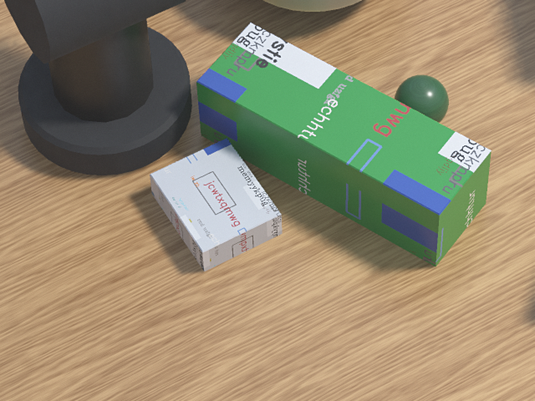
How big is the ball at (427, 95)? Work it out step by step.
Physical span ≈ 3.9 cm
Opposite edges: (403, 82), (447, 106)
Span in the image = √((447 - 403)² + (106 - 82)²) = 50 px
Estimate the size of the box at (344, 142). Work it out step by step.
Physical span ≈ 23.2 cm
Opposite edges: (210, 67), (476, 215)
Span in the image = √((476 - 210)² + (215 - 67)²) = 304 px
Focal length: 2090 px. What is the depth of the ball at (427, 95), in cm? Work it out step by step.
Depth = focal length × physical span / span in the image = 2090 × 3.9 / 50 = 163.0 cm
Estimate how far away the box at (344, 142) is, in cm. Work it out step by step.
Depth = focal length × physical span / span in the image = 2090 × 23.2 / 304 = 159.5 cm
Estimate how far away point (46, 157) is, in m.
1.628
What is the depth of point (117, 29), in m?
1.515
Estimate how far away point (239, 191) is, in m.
1.577
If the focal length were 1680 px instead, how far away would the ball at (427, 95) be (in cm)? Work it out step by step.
Depth = focal length × physical span / span in the image = 1680 × 3.9 / 50 = 131.0 cm
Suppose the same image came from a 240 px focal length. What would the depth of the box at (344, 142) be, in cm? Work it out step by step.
Depth = focal length × physical span / span in the image = 240 × 23.2 / 304 = 18.3 cm
